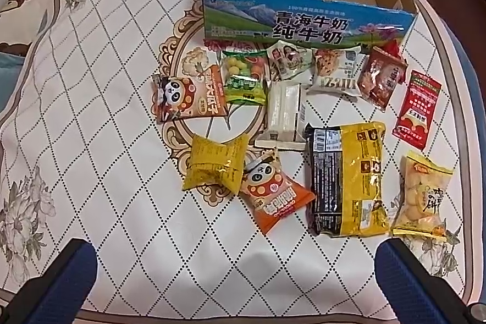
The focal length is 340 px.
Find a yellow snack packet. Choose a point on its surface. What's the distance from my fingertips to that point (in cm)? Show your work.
Where the fingertips would meet: at (227, 233), depth ≈ 13.1 cm
Yellow snack packet: at (215, 163), depth ≈ 47.9 cm
Forward = object depth − fingertip depth = 47.9 − 13.1 = 34.8 cm
Right of the fingertips ≈ -1.8 cm
Down from the fingertips ≈ -0.8 cm
Straight-line distance = √(forward² + right² + down²) = √(34.8² + (-1.8)² + (-0.8)²) = 34.9 cm
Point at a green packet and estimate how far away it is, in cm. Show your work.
Location: (243, 71)
Opposite edges: (222, 78), (265, 78)
Apparent size = 265 − 222 = 43 px
Physical size ≈ 6.8 cm
Depth = focal length × physical size ÷ apparent size = 340 × 6.8 ÷ 43 = 53.8 cm
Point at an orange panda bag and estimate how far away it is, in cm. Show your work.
Location: (274, 196)
Opposite edges: (250, 161), (289, 214)
Apparent size = √((289 − 250)² + (214 − 161)²) = 66 px
Physical size ≈ 9.5 cm
Depth = focal length × physical size ÷ apparent size = 340 × 9.5 ÷ 66 = 48.9 cm
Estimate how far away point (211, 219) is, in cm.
47.1
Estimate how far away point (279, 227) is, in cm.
46.6
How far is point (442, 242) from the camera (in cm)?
44.8
